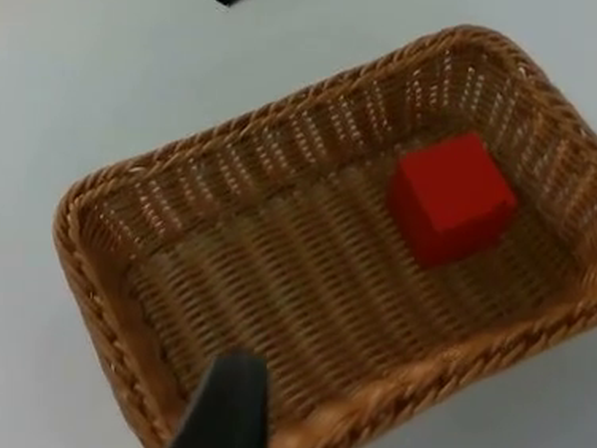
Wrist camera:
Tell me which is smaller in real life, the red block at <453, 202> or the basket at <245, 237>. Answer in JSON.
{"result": "red block"}

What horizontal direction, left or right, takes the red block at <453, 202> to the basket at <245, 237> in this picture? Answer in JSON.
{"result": "left"}

